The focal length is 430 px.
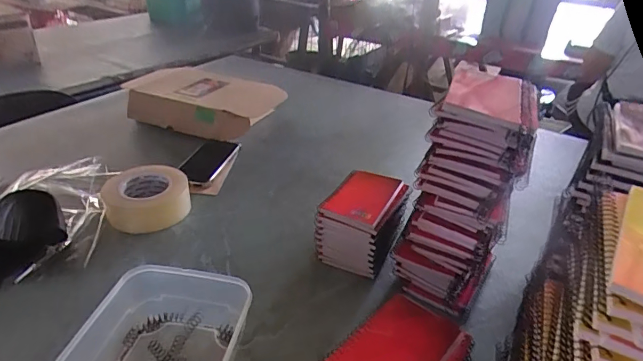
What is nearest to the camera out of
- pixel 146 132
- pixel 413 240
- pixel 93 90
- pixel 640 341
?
pixel 640 341

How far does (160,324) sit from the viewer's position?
53.6 cm

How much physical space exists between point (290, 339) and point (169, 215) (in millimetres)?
344

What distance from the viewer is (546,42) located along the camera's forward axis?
7.480ft

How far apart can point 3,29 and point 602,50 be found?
278.1 cm

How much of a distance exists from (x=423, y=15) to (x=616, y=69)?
1.04 metres

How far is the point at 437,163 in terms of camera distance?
522 mm

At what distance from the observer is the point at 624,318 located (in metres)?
0.23

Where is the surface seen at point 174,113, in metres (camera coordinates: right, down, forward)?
(-0.370, -0.169, 1.071)

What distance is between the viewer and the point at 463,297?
0.58 meters

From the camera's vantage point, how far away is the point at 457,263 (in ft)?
1.85

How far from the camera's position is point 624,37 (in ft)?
5.22

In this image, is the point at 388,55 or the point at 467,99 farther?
the point at 388,55

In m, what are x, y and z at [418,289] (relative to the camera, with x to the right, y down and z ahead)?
(0.137, 0.153, 0.599)

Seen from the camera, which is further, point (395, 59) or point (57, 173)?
point (395, 59)

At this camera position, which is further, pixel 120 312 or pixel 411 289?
pixel 411 289

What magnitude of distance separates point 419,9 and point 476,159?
2.08 meters

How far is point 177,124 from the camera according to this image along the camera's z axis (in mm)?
1086

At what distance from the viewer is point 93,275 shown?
0.64 m

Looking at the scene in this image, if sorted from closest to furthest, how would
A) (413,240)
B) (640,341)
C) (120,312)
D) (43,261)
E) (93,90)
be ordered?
(640,341) → (120,312) → (413,240) → (43,261) → (93,90)

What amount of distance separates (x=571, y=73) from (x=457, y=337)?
2357 mm

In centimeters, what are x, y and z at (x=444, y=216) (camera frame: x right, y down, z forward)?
(15.6, 4.6, 54.0)

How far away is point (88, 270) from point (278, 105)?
24.91 inches
